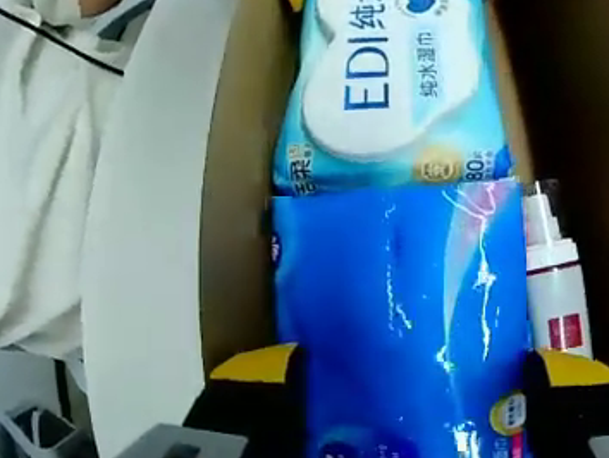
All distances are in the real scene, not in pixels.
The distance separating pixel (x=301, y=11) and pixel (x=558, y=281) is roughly 19.1 cm.
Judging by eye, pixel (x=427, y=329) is 11.4 cm from the camera.
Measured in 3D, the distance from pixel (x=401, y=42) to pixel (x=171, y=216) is 17.4 cm.
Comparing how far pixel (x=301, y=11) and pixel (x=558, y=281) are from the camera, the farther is pixel (x=301, y=11).
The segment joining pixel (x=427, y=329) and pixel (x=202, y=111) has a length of 20.3 cm.
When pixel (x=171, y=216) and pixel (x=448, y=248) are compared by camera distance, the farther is pixel (x=171, y=216).
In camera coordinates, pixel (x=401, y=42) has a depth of 13.2 cm.
